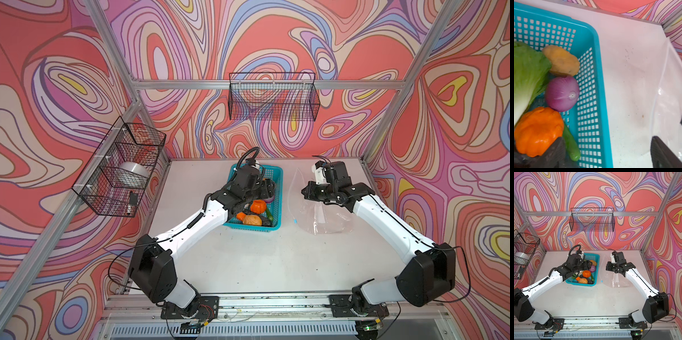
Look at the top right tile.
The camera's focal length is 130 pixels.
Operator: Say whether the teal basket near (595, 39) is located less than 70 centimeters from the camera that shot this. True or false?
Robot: true
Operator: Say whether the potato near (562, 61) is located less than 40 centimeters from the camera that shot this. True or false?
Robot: true
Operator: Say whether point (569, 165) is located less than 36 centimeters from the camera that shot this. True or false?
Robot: true
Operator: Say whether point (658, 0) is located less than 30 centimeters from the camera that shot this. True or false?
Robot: false
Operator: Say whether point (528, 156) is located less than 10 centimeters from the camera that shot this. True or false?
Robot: false
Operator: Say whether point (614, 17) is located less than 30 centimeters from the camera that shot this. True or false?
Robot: false
